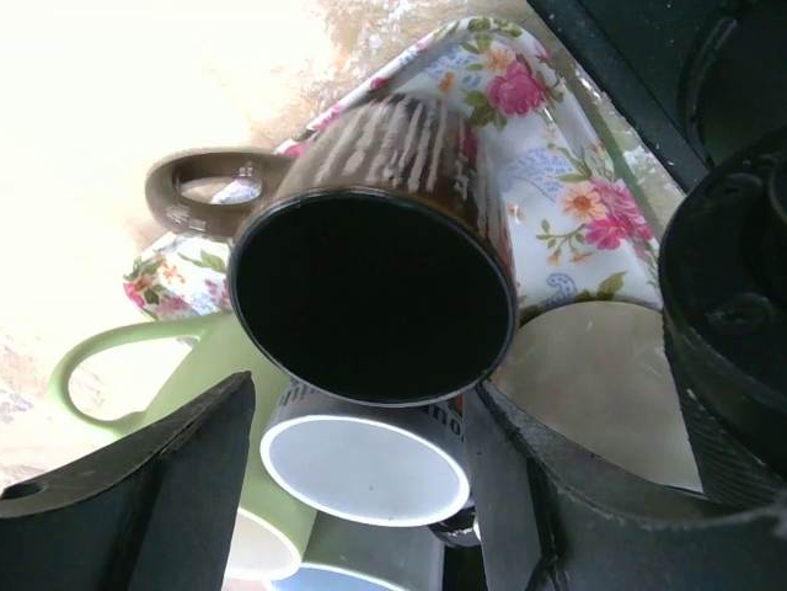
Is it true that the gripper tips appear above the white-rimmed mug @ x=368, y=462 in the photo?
yes
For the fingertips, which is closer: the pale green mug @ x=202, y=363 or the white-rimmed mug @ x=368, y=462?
the white-rimmed mug
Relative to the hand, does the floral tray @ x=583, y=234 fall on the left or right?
right
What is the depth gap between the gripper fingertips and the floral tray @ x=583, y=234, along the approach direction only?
roughly 65 mm
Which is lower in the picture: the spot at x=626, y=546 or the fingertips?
the spot at x=626, y=546
